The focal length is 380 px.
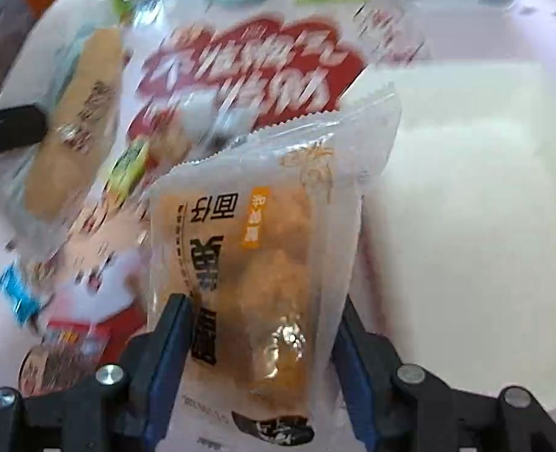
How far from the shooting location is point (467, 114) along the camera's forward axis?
0.369 meters

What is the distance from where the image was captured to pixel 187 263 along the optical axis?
0.115m

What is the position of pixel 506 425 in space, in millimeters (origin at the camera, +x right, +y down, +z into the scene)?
(48, 42, 59)

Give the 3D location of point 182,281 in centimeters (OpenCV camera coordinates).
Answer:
(-3.0, 1.8, 11.4)

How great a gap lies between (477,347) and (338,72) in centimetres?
36.4

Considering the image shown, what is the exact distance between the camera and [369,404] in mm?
73

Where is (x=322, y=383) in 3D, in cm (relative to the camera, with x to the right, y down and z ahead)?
(1.2, 4.3, 9.5)

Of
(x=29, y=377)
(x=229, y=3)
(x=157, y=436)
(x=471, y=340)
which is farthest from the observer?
(x=229, y=3)

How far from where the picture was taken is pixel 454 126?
0.379 meters

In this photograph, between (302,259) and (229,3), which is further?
(229,3)

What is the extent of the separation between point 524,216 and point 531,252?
39 millimetres

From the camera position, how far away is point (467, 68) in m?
0.319

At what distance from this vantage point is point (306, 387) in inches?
3.71

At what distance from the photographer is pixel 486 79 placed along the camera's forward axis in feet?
1.084

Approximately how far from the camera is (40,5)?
1.899ft

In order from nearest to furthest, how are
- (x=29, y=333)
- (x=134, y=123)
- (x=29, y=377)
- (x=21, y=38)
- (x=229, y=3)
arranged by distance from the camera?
(x=29, y=377), (x=29, y=333), (x=134, y=123), (x=229, y=3), (x=21, y=38)

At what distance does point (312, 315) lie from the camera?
0.322ft

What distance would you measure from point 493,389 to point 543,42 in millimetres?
559

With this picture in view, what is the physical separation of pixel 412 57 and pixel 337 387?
19.07 inches

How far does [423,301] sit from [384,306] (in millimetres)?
35

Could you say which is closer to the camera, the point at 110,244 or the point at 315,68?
the point at 110,244

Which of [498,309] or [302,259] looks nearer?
[302,259]

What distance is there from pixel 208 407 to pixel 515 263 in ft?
1.021
